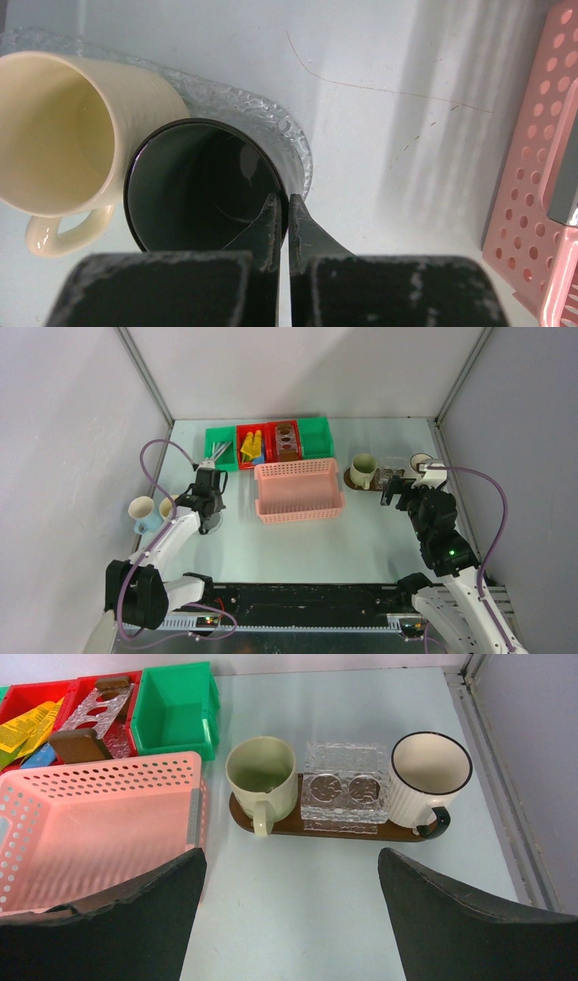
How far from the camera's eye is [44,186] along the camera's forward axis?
18.4cm

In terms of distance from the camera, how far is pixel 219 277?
0.033 meters

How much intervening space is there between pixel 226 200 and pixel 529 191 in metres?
0.201

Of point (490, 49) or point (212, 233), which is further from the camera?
point (490, 49)

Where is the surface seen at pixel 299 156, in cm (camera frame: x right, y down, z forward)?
(0.7, -0.6, 23.4)

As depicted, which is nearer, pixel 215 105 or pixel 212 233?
pixel 212 233

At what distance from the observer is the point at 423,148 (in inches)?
8.90

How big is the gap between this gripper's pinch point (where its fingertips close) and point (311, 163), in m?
0.089

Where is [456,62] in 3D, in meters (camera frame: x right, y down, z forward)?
(0.122, -0.075, 0.215)

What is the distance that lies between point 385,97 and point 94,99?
0.748 ft

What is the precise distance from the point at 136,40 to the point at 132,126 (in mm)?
114

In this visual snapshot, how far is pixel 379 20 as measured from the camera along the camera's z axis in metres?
0.216

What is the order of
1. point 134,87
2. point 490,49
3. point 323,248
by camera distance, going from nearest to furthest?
1. point 323,248
2. point 134,87
3. point 490,49

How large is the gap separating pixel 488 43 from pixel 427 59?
0.044m

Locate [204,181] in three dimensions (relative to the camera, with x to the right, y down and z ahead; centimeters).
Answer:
(-6.2, 1.2, 21.0)

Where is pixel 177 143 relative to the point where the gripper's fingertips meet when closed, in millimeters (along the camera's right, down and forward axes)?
(-63, -31, 18)

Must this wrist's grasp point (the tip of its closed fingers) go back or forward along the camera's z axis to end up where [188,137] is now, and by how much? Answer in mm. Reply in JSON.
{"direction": "forward", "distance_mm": 21}

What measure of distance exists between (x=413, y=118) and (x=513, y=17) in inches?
3.83

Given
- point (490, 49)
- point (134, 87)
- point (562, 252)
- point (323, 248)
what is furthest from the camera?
point (490, 49)

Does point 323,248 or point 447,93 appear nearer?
point 323,248

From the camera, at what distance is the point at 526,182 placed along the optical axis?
0.617 ft

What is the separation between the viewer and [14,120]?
177 millimetres

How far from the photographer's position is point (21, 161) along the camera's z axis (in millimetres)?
181

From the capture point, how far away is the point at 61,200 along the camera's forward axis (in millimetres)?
177

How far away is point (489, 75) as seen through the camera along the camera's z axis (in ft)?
0.705

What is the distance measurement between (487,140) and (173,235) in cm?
23.1

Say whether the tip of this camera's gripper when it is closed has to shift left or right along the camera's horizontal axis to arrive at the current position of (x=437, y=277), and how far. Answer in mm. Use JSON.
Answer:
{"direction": "right", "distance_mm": 18}
